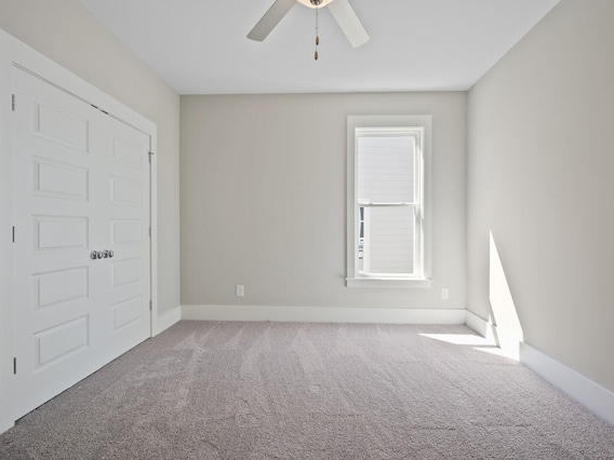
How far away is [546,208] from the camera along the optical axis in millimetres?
2553

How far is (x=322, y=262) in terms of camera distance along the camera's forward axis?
410 centimetres

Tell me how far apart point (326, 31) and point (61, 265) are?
261cm

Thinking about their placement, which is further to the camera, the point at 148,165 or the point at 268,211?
the point at 268,211

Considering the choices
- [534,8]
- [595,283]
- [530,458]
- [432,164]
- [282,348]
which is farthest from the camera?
[432,164]

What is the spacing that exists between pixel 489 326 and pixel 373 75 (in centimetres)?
282

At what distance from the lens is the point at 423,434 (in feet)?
6.07

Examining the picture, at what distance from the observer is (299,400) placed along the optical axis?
7.33 ft

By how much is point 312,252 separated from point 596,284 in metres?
2.64

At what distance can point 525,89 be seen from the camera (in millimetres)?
2813

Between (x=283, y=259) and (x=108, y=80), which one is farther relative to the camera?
(x=283, y=259)

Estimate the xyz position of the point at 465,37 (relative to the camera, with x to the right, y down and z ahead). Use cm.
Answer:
(132, -161, 286)

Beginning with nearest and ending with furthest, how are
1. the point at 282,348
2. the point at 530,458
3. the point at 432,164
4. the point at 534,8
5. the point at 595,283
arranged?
the point at 530,458 < the point at 595,283 < the point at 534,8 < the point at 282,348 < the point at 432,164

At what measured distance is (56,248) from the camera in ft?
7.41

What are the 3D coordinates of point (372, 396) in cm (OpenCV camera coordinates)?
(43, 110, 227)

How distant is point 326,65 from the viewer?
3.37 m

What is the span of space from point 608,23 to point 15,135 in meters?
3.45

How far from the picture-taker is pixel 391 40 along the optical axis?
2899mm

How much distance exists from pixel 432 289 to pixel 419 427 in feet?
7.58

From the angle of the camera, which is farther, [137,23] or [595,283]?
[137,23]

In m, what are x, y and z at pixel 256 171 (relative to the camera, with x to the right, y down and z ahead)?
(-0.60, -0.70, 4.14)

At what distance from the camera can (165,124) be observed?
383 centimetres

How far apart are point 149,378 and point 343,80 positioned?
3.32m
